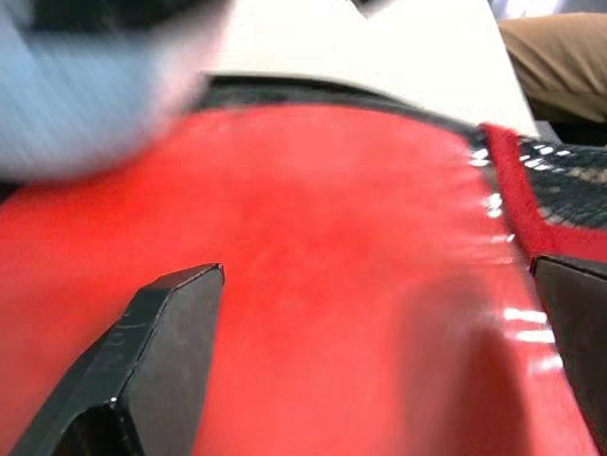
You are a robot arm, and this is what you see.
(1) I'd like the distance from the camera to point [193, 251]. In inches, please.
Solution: That's 4.7 inches.
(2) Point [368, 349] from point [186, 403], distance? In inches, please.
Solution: Around 1.7 inches, point to point.
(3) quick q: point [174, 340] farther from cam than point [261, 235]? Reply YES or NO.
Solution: NO
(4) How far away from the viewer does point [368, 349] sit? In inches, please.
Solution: It's 4.2 inches away.
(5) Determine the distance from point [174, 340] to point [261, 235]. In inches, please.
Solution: Just about 2.1 inches.
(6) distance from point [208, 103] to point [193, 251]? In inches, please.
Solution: The distance is about 2.4 inches.
